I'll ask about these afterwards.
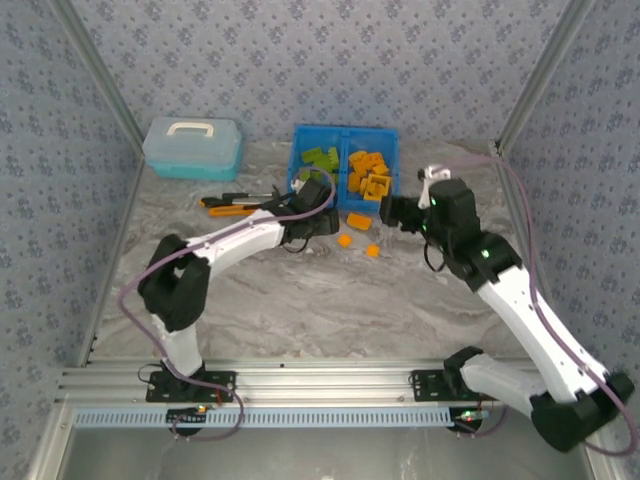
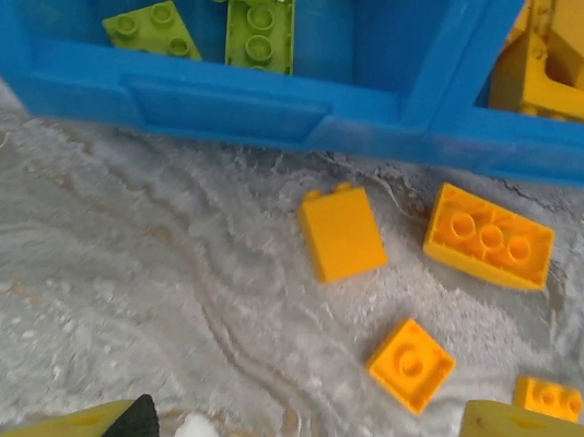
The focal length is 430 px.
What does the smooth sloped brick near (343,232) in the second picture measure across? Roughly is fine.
It's about 3 cm across.
